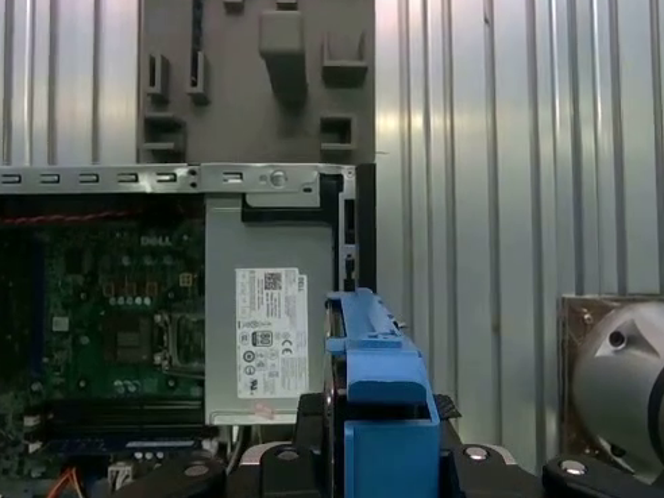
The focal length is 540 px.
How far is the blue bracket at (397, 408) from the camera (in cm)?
12.6
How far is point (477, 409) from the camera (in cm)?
48.1
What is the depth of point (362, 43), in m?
0.459
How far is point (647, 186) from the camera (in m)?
0.493
